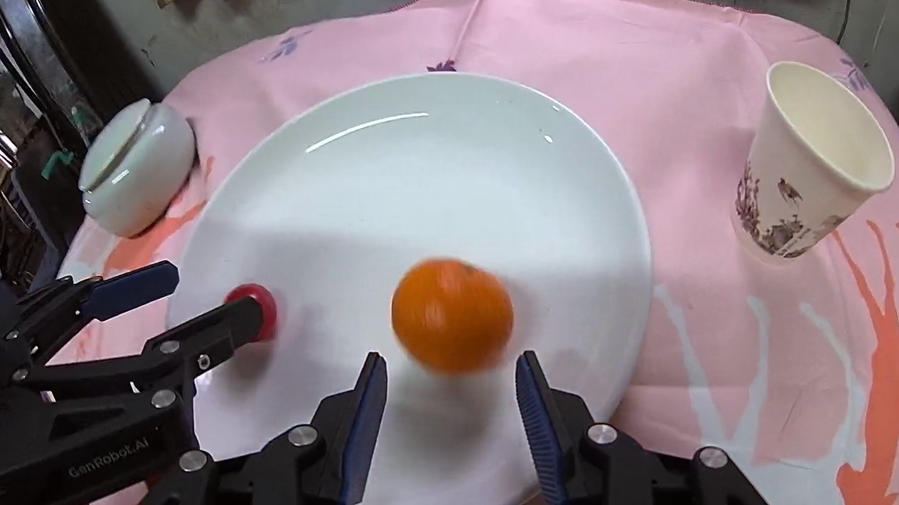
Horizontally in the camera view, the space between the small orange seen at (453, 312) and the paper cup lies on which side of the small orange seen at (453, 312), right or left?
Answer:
Right
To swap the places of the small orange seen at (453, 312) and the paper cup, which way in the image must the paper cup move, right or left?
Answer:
Left
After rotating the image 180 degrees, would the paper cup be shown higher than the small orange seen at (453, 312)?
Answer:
No
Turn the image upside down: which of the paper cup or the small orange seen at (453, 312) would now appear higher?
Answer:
The small orange
